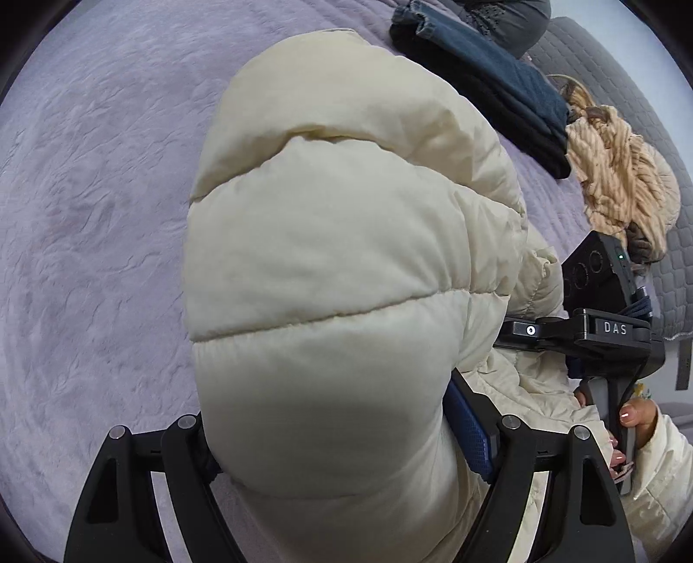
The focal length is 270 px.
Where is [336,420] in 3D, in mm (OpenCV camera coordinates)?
(-3, 31, 60)

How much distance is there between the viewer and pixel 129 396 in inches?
4.44

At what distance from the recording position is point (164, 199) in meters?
0.145

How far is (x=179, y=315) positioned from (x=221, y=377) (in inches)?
4.07

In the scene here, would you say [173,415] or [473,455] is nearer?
[473,455]

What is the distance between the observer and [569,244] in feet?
1.088

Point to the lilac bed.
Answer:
(95, 182)

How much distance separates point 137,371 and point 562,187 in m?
0.715

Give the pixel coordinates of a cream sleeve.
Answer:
[667, 481]

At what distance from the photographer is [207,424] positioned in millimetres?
63

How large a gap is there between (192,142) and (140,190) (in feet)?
0.182

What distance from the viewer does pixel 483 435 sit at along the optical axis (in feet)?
0.214

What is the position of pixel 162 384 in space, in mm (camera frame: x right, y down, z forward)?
(-109, 53, 123)

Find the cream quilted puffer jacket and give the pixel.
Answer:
[329,277]

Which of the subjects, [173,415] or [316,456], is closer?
[316,456]

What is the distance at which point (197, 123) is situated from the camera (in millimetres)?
164

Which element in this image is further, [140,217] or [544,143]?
[544,143]

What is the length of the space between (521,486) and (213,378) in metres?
0.085

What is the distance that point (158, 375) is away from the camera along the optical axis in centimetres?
12.4

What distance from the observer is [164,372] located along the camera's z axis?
12.5 cm
